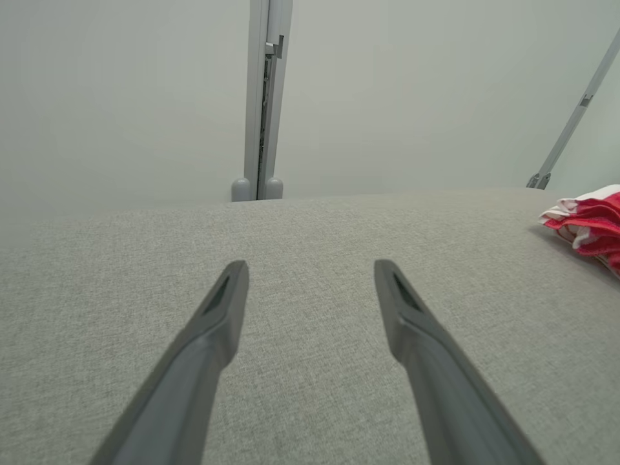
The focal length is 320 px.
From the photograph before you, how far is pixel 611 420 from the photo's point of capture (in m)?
0.17

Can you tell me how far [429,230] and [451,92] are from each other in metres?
0.58

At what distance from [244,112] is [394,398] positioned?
566mm

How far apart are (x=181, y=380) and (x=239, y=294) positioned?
0.03 meters

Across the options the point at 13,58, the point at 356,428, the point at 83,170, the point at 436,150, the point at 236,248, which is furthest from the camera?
the point at 436,150

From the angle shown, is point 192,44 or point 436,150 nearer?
point 192,44

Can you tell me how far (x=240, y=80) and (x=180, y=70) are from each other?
9.9 centimetres

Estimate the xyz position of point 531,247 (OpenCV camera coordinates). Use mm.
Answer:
(245, 16, 338)

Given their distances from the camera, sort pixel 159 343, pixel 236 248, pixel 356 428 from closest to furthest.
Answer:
pixel 356 428
pixel 159 343
pixel 236 248

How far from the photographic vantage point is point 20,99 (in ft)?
1.52

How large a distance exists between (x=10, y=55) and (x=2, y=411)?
52.1 cm

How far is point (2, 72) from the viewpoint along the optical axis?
0.44 meters

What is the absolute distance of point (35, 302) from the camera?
191 mm

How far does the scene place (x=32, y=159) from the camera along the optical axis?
510 millimetres

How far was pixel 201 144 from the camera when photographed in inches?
23.74

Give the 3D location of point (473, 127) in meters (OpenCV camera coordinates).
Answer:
(0.443, -0.285, 0.844)

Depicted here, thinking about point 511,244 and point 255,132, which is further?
point 255,132

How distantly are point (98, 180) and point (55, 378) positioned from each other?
1.681 ft

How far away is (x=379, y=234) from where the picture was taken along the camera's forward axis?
0.31m

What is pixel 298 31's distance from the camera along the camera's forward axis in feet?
1.85

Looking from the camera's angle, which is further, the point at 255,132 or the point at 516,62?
the point at 516,62

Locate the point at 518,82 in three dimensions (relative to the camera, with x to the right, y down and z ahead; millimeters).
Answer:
(554, -398, 818)

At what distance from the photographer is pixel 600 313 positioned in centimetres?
25.3
